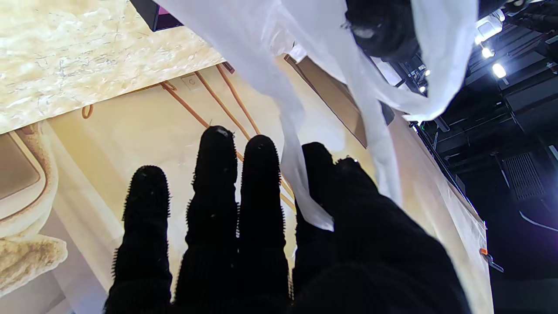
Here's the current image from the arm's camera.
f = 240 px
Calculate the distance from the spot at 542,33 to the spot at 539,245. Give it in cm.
They're about 253.7 cm apart.

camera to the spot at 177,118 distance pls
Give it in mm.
Roughly 490 mm.

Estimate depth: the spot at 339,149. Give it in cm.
66.8 cm, roughly.

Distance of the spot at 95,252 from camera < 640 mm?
yes

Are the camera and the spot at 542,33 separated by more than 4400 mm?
no

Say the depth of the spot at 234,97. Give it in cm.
About 59.9 cm.

